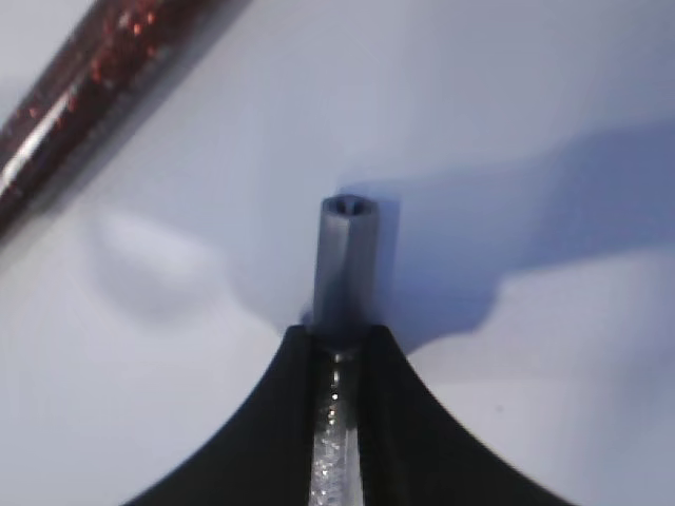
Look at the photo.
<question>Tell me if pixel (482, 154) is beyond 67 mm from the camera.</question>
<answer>Yes</answer>
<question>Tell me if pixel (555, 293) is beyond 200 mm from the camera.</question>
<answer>No</answer>
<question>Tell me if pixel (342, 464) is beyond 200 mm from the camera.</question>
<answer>No</answer>
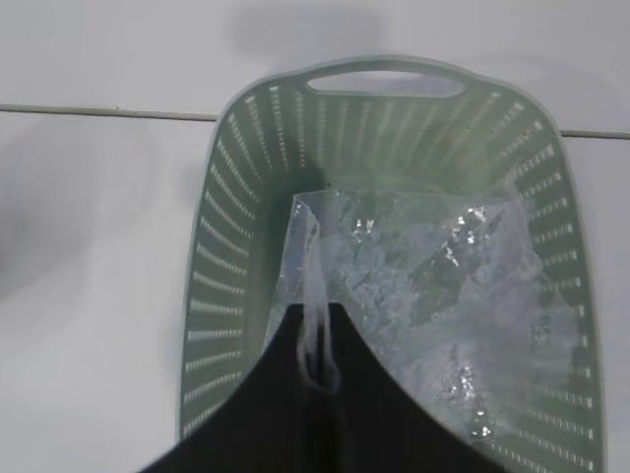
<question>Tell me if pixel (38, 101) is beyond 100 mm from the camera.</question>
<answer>Yes</answer>
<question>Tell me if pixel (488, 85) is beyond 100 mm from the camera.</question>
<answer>Yes</answer>
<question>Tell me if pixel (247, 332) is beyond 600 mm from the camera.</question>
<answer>No</answer>
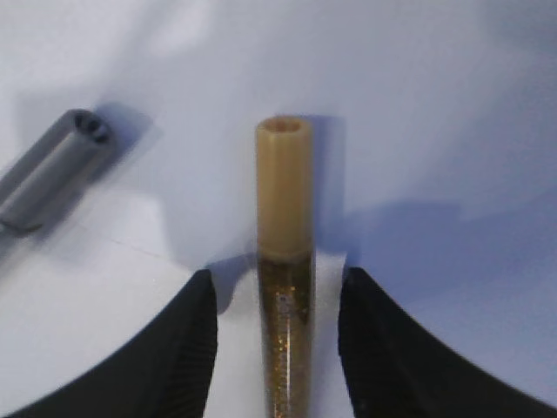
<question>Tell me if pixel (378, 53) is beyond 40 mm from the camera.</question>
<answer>Yes</answer>
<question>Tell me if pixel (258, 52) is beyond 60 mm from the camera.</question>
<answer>Yes</answer>
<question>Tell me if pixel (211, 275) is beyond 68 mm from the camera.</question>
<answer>Yes</answer>
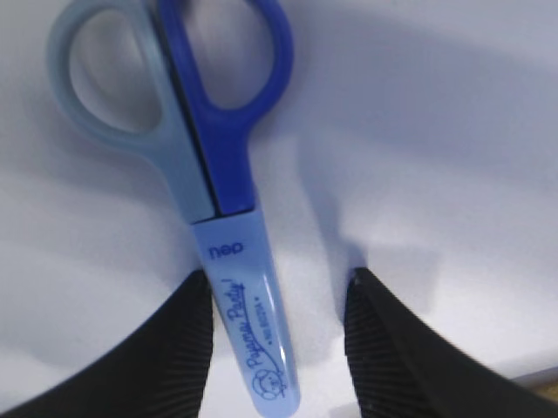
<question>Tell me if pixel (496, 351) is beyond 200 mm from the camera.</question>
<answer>No</answer>
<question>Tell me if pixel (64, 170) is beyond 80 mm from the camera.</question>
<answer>Yes</answer>
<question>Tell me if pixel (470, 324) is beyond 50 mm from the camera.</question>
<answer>Yes</answer>
